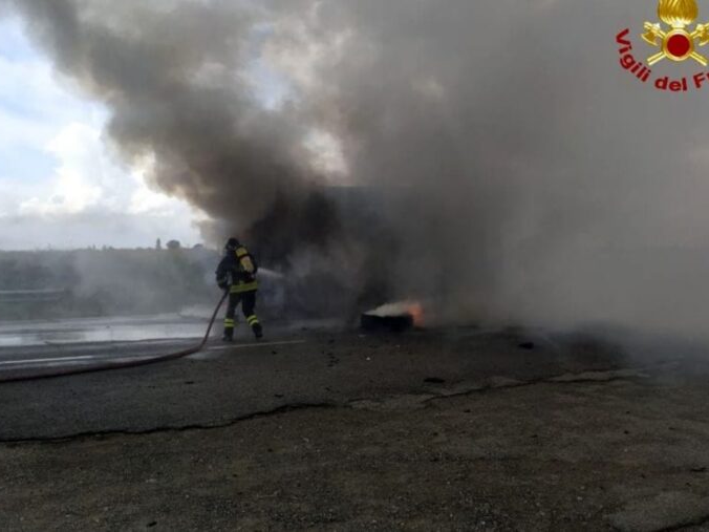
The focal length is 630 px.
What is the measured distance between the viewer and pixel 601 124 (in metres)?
12.6

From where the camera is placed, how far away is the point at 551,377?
22.8 feet

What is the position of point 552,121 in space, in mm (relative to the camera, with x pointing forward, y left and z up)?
(12565, -3892, 2857)

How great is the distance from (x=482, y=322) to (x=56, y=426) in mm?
8714

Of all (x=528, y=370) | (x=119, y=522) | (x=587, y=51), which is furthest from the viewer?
(x=587, y=51)

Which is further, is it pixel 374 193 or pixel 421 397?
pixel 374 193

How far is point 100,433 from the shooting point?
15.0ft

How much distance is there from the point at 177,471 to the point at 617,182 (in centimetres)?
1144

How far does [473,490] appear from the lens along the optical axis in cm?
360

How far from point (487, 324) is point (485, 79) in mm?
4761

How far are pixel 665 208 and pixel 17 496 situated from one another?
12640mm

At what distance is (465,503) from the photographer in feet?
11.2

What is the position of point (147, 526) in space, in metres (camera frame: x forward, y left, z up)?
(3.04, 1.02, -1.28)

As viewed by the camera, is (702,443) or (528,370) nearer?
(702,443)

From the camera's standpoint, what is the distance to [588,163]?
12758 mm

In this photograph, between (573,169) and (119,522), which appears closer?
(119,522)

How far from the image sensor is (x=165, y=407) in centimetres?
528

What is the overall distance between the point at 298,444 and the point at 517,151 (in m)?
9.82

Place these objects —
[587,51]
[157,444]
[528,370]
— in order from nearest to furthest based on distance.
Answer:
1. [157,444]
2. [528,370]
3. [587,51]

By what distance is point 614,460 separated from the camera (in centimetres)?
423

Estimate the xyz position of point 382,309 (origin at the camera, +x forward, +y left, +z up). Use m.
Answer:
(12.21, -0.53, -0.83)

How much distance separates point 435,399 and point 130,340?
5.55 m

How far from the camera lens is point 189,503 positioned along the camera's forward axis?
333 centimetres
